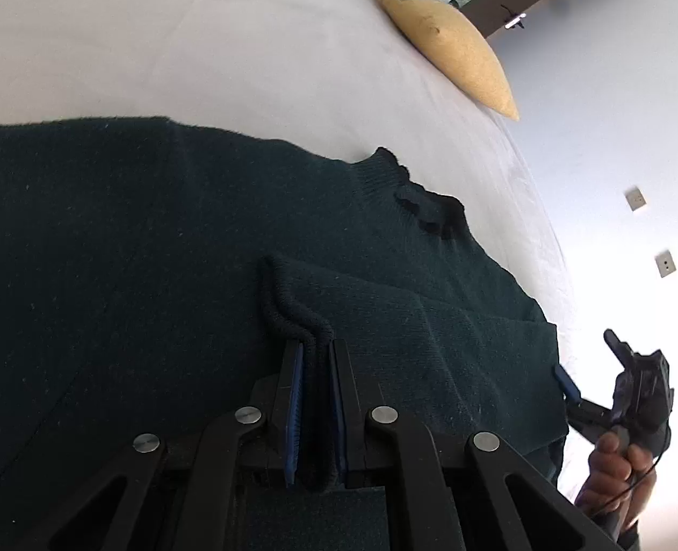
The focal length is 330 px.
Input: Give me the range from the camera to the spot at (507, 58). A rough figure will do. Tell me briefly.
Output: The spot at (507, 58) has a depth from the camera of 77 in.
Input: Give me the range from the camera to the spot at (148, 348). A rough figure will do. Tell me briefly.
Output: The spot at (148, 348) has a depth from the camera of 4 in.
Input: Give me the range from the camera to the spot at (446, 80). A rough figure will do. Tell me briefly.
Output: The spot at (446, 80) has a depth from the camera of 27 in.
